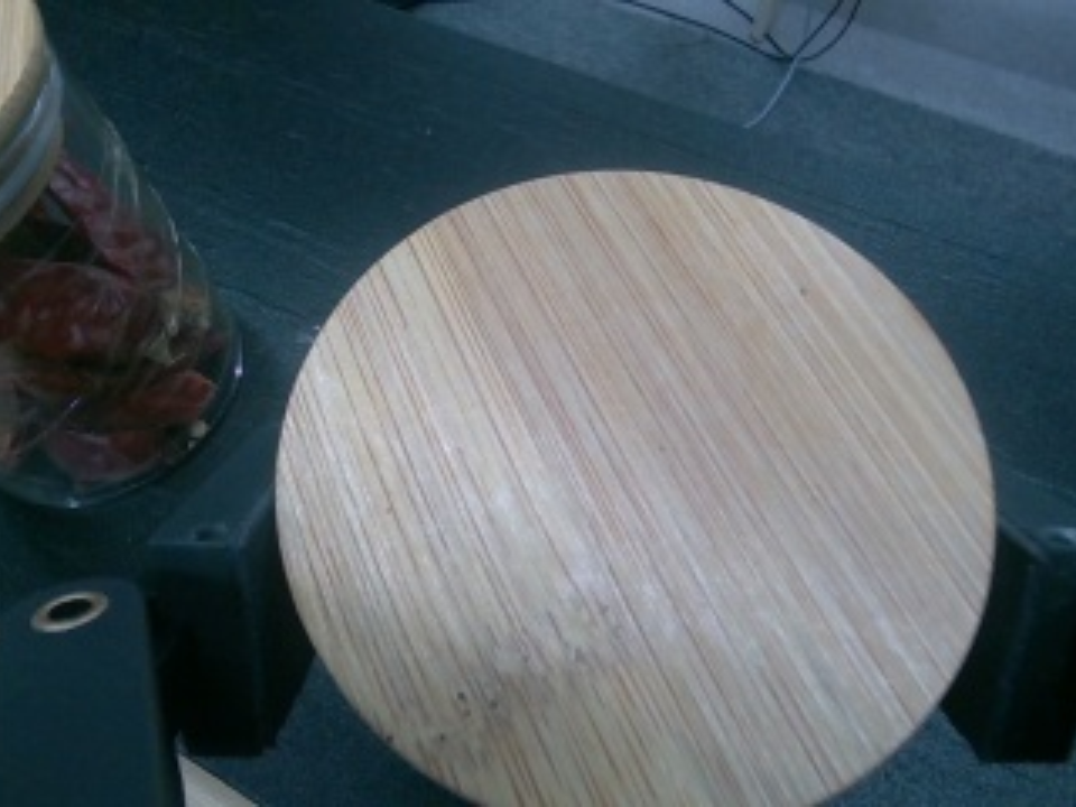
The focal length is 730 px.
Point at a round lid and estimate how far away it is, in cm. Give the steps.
Pixel: (627, 438)
Edge pixels: (277, 489), (993, 489)
Size in the image = 993 - 277 = 716 px
Actual size ≈ 6.5 cm
Depth = focal length × actual size / size in the image = 730 × 6.5 / 716 = 6.6 cm
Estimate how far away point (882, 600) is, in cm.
6.1
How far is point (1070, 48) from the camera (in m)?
1.52
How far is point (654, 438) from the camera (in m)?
0.07
